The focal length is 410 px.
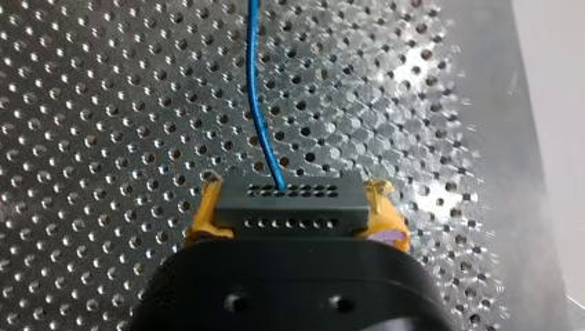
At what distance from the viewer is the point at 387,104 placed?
1.063ft

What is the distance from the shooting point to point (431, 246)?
0.328 meters

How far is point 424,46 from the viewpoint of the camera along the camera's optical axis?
32.4cm

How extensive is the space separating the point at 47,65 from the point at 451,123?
0.319 meters

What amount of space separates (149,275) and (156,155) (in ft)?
0.304

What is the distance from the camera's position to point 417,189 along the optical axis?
1.072 ft

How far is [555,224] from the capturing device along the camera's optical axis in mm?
340

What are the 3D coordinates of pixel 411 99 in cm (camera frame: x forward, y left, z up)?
(32.4, -9.2, 6.0)

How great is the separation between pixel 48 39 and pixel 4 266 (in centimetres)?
18.1

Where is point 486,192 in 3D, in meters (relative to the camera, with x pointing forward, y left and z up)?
(0.328, -0.151, -0.012)

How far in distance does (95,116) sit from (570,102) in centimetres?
38.4

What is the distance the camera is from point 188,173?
0.324 m

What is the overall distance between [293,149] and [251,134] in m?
0.035

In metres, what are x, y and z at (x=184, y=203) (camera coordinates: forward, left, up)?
(0.325, 0.086, -0.021)

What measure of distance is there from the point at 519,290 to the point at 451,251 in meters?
0.061

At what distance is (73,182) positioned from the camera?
12.82 inches

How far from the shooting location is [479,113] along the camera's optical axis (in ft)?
1.071

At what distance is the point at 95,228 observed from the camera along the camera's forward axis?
12.72 inches
